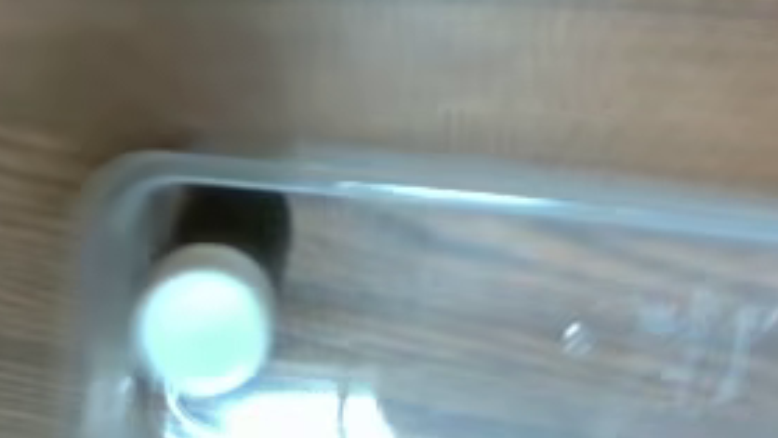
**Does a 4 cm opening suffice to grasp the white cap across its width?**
yes

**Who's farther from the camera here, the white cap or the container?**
the container

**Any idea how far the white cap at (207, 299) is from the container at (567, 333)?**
about 17.4 cm

